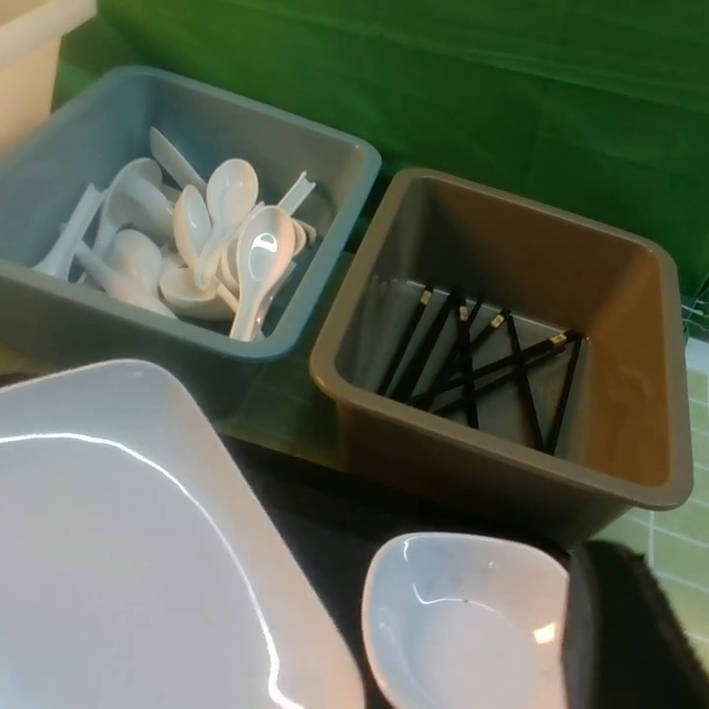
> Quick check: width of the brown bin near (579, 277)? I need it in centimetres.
23.0
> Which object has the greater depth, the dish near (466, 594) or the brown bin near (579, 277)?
brown bin
